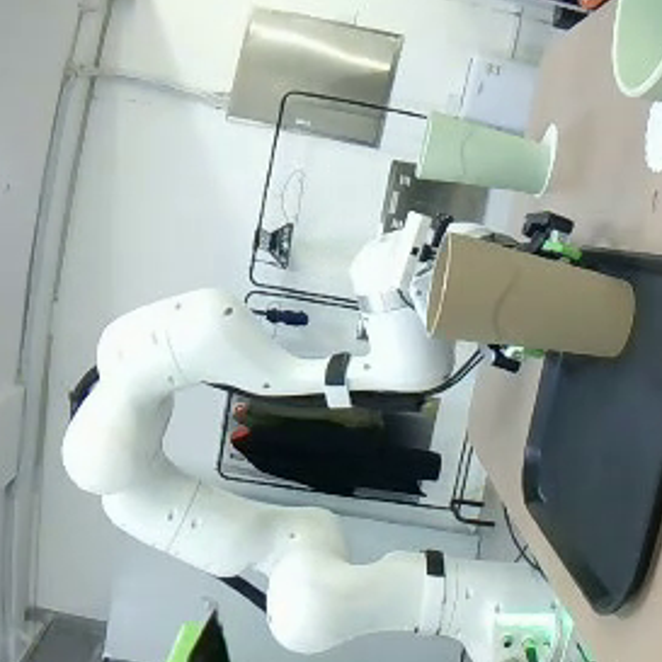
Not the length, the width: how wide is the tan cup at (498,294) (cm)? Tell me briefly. It measures about 7.0 cm.
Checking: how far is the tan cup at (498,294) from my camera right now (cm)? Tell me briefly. Depth: 66.7 cm.
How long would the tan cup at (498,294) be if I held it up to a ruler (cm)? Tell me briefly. I'd put the tan cup at (498,294) at 16.2 cm.
